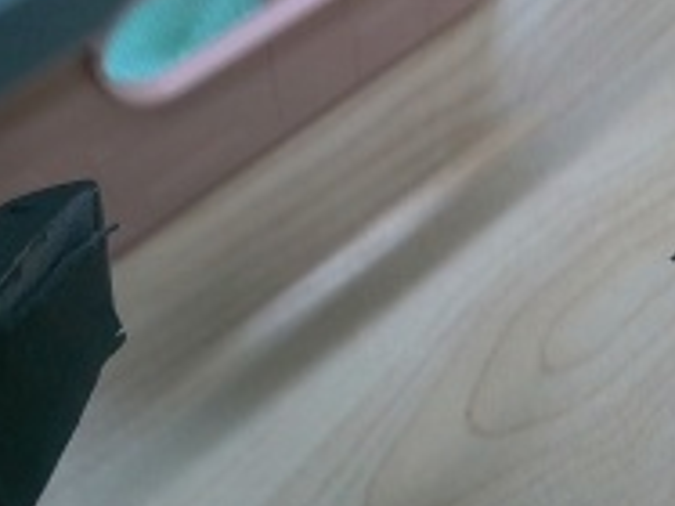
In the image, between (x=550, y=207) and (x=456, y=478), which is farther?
(x=550, y=207)

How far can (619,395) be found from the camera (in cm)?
17.2

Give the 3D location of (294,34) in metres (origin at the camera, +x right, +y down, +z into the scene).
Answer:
(-0.009, -0.047, 0.167)

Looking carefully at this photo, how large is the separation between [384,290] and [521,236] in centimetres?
3.6

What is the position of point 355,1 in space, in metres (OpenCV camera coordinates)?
(0.004, -0.056, 0.173)

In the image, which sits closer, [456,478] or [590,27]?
[456,478]

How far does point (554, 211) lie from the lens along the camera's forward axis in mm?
193

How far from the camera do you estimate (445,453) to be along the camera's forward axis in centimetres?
16.9

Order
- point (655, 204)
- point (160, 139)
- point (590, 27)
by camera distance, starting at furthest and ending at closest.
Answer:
point (590, 27)
point (655, 204)
point (160, 139)

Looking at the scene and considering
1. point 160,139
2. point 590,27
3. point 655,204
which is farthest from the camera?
point 590,27

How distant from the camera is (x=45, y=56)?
11.5 centimetres

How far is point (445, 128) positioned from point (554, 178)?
0.101 ft

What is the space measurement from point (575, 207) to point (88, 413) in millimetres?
125

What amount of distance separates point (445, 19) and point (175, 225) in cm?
9.2

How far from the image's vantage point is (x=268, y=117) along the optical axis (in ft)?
0.619

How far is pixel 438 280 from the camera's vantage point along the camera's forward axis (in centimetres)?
18.7

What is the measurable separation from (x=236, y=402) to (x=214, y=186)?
57 millimetres

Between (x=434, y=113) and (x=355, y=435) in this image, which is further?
(x=434, y=113)

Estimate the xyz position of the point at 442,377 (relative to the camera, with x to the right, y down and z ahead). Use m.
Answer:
(0.024, 0.028, 0.176)

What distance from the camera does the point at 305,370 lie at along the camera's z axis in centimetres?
17.9

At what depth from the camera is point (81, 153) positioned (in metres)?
0.152

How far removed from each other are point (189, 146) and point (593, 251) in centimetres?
9.8

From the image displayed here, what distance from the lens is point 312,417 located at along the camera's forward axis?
17.4cm
